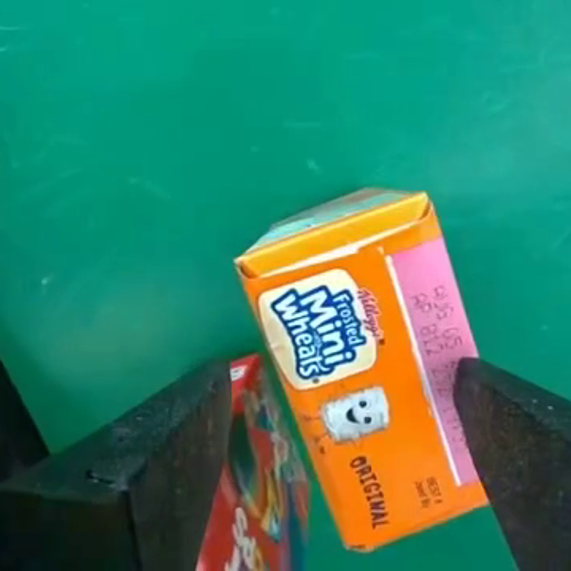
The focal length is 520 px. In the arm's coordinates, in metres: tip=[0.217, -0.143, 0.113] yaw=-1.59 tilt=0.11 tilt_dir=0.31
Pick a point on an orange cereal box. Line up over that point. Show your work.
Orange cereal box: pixel (346, 324)
Where the gripper would land: (347, 379)
Gap right in the picture: about 0.000 m
Gap up in the picture: about 0.014 m
Picture right, in the arm's axes = (cos(yaw), sin(yaw)) = (cos(-1.59), sin(-1.59)) = (-0.019, -1.000)
Picture up, in the arm's axes = (-sin(yaw), cos(yaw)) = (1.000, -0.019)
Move = gap right * picture right + gap up * picture up = 0.000 * (-0.019, -1.000) + 0.014 * (1.000, -0.019) = (0.014, 0.000) m
New position = tip + move = (0.217, -0.143) + (0.014, 0.000) = (0.231, -0.143) m
Length of the move = sqrt(0.014^2 + 0.000^2) = 0.014 m
Lined up already (within 0.02 m)? 0.014 < 0.02, so yes
